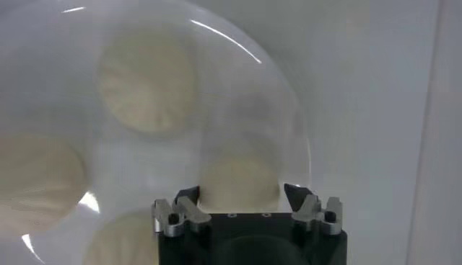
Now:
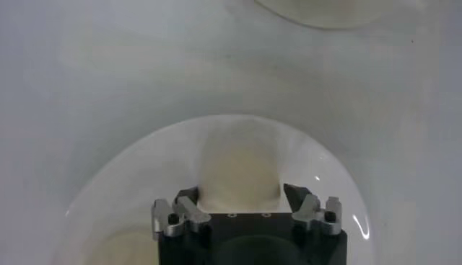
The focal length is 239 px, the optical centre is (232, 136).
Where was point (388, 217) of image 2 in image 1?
[330, 125]
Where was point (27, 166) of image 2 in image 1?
out of view
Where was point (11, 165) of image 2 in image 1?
out of view
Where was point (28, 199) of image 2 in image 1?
out of view
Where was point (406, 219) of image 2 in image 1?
[349, 128]
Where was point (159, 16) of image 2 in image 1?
out of view
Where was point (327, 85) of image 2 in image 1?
out of view
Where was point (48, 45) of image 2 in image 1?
out of view
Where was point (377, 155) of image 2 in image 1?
[314, 58]
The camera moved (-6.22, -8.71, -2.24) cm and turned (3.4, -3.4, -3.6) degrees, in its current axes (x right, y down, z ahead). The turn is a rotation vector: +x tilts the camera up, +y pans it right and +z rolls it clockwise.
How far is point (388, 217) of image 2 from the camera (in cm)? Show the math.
Match in image 1: (330, 125)
Lens distortion: small
Without the rotation = (330, 125) rotated by (-3.4, 3.4, 3.6) degrees = (347, 146)
Parallax in y = 146 - 217 = -71 px
Pixels from centre = 146 - 136 = 10 px
Depth = (focal length * move down - pixels from centre * move ahead) / parallax = (239 * (-8.71) - 10 * (-2.24)) / (-71) = (-2081.69 - (-22.4)) / (-71) = -2059.29 / (-71) = 29.0 cm
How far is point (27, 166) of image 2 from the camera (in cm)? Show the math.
Match in image 1: out of view, so can't triangulate
Depth ~ 20.9 cm
